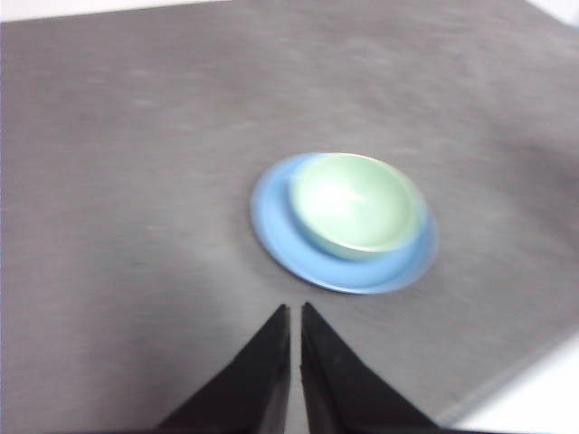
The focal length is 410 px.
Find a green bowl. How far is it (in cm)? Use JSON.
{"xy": [356, 207], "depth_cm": 49.3}
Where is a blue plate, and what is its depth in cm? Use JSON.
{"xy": [384, 273], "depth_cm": 44.2}
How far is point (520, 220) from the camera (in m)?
0.529
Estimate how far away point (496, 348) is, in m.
0.412
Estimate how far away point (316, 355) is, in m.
0.090
